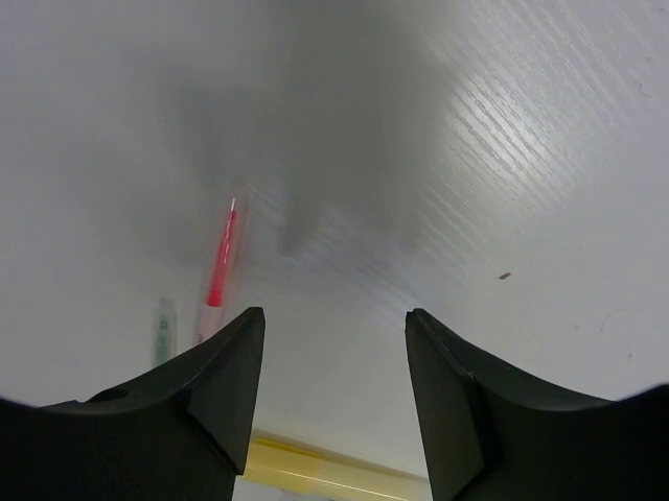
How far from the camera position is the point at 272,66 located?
13.3cm

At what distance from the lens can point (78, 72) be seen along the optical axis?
0.456ft

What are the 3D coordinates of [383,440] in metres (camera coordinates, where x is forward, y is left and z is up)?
(0.225, -0.022, -0.102)

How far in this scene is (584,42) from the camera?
4.84 inches

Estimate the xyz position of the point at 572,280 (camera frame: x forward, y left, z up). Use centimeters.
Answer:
(16.5, -9.3, -1.0)

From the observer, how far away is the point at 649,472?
1.52 inches

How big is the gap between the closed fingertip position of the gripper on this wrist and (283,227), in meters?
0.04

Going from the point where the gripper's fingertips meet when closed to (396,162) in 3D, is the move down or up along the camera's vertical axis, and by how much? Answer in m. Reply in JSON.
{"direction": "up", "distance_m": 0.055}

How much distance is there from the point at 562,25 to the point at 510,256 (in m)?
0.08

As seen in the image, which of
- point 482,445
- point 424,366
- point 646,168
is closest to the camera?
point 482,445

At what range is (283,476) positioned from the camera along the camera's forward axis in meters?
0.23

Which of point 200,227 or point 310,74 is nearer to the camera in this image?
point 310,74

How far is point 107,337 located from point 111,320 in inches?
0.49

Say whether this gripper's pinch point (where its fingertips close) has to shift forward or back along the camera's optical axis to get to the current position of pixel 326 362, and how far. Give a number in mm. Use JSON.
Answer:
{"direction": "forward", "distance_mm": 49}

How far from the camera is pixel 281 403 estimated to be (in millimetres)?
216

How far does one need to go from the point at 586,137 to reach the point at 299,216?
10.4cm

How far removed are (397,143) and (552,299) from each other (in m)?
0.09

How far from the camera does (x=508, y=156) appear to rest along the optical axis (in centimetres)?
14.2

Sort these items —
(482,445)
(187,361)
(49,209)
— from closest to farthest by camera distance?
1. (482,445)
2. (187,361)
3. (49,209)

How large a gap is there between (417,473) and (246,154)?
20.2 centimetres

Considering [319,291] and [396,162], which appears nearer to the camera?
[396,162]

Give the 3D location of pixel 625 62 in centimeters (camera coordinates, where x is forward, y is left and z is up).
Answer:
(12.5, -8.7, 5.9)

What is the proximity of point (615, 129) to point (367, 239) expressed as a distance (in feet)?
0.30

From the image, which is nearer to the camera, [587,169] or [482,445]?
[482,445]

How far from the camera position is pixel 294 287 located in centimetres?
17.7

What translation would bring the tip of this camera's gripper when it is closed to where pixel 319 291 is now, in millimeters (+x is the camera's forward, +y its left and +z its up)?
(28, 7, 6)

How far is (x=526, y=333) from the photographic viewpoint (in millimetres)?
180
